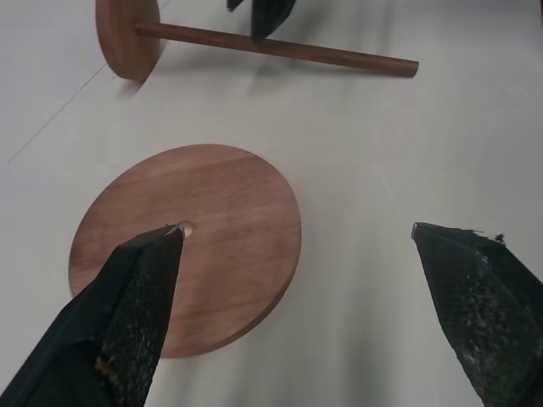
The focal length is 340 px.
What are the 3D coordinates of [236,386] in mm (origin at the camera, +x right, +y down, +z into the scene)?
(-18, 90, 166)

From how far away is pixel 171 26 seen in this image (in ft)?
0.96

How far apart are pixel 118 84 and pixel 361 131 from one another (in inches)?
9.52

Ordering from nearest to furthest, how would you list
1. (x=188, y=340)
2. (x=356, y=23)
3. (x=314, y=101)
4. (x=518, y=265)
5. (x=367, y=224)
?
(x=518, y=265)
(x=188, y=340)
(x=367, y=224)
(x=314, y=101)
(x=356, y=23)

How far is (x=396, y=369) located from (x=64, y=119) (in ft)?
1.10

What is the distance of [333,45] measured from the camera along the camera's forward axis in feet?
1.02

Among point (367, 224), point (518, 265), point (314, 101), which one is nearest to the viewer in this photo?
point (518, 265)

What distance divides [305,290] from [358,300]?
29mm

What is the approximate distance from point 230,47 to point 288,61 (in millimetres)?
55

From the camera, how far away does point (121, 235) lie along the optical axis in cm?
20.8

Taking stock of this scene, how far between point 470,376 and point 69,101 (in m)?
0.38

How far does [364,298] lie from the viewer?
18.2 cm

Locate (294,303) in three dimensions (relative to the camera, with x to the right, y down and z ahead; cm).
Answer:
(1.3, 5.4, 18.4)

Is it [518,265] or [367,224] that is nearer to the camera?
[518,265]

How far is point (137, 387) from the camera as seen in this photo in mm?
69

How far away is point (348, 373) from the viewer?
16.3cm

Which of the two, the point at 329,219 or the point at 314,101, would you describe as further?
the point at 314,101

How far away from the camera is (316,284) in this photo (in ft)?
0.62

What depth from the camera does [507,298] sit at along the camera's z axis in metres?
0.06

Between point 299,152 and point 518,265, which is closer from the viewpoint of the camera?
point 518,265

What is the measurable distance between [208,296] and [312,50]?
21.4 cm

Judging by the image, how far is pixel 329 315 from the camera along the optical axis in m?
0.18

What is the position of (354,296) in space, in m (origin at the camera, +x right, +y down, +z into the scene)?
(0.045, 0.050, 0.183)
